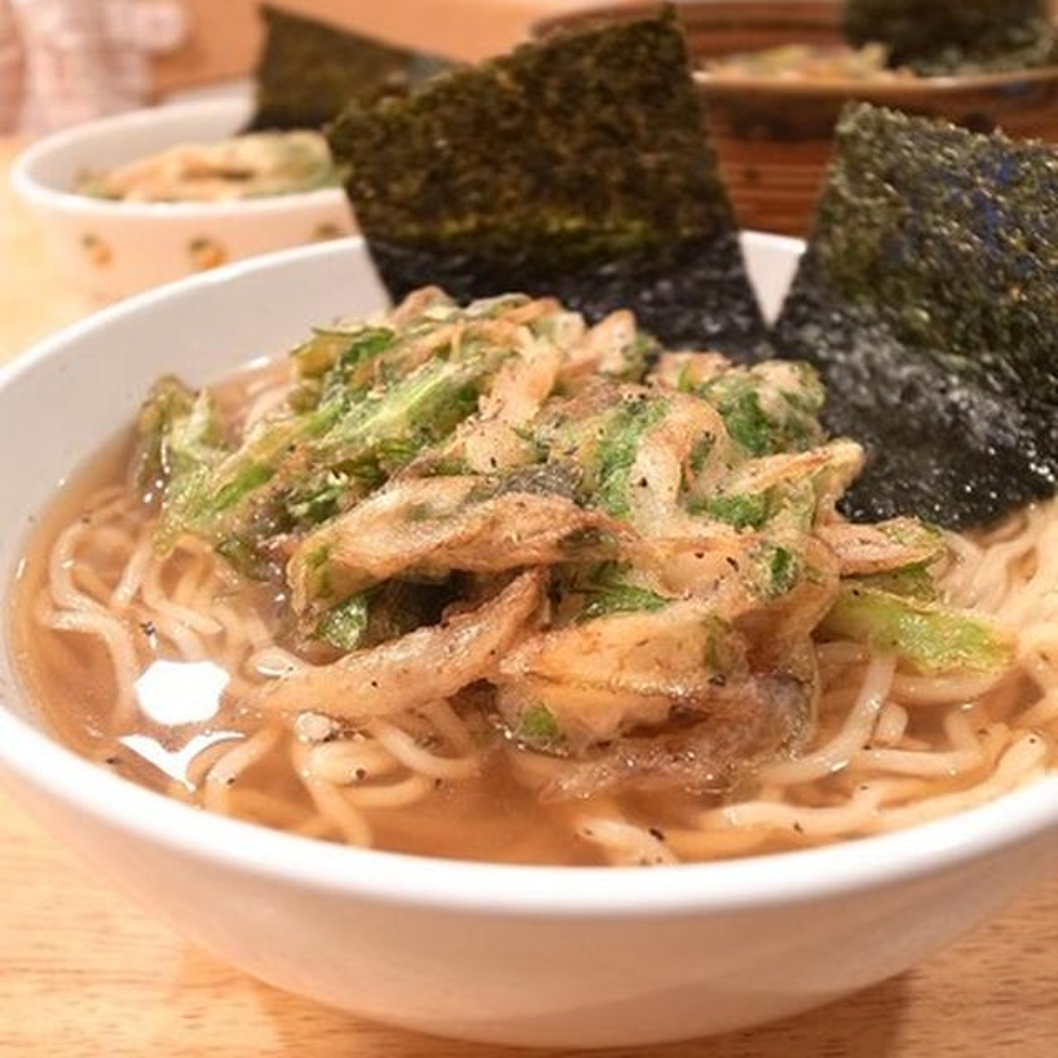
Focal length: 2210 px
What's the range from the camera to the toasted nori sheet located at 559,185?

42.5 centimetres

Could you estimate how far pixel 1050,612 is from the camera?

35.8 centimetres

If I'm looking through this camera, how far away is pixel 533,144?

42.4 centimetres

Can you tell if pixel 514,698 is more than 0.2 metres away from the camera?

yep

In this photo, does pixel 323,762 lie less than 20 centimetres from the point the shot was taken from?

nope

